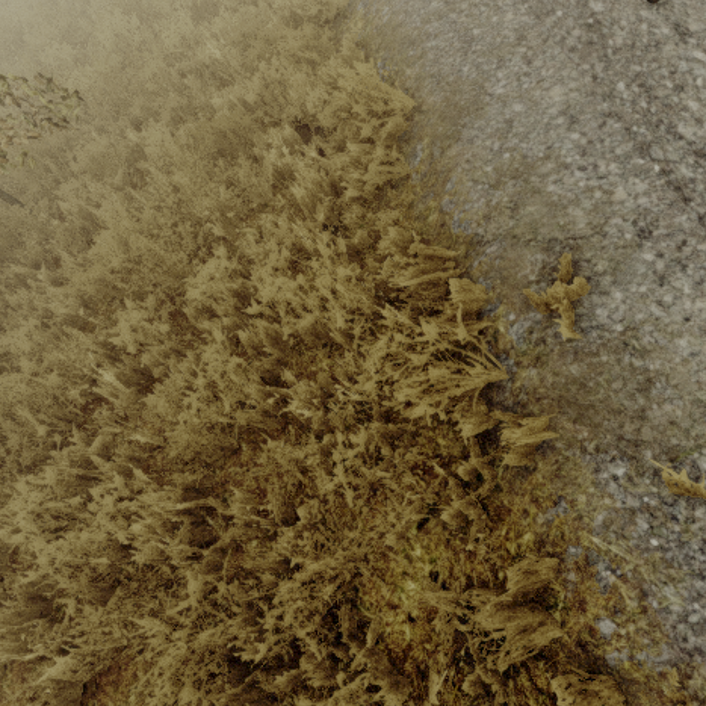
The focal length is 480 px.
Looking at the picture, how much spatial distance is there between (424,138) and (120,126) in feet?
12.9

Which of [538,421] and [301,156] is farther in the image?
[301,156]

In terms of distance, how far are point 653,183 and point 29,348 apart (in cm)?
476

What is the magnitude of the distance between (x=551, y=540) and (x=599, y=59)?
303cm

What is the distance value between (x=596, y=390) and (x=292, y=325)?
191cm

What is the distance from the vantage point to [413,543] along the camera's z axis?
288 cm

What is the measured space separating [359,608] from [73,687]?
1.85 meters

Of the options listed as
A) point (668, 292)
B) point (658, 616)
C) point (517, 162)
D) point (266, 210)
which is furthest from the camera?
point (266, 210)

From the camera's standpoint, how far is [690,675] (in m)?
1.92

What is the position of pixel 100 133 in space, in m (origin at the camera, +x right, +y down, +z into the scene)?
(-3.05, -2.68, 5.80)

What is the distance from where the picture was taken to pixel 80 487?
12.1 ft

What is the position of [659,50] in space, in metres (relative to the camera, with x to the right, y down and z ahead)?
(1.92, -1.89, 2.77)

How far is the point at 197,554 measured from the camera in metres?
3.19

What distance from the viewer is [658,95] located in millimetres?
2693

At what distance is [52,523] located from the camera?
11.4 feet

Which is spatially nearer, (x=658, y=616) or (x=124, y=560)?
(x=658, y=616)

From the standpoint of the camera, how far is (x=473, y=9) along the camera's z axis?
374cm

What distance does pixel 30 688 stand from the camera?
10.9 feet

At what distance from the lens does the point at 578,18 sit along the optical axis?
10.5ft

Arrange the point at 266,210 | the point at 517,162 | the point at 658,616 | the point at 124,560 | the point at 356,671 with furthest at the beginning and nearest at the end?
the point at 266,210 > the point at 124,560 > the point at 517,162 > the point at 356,671 > the point at 658,616

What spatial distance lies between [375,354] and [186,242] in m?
2.59

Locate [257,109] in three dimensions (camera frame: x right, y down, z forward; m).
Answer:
(-1.00, -2.60, 4.97)

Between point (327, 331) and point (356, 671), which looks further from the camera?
point (327, 331)
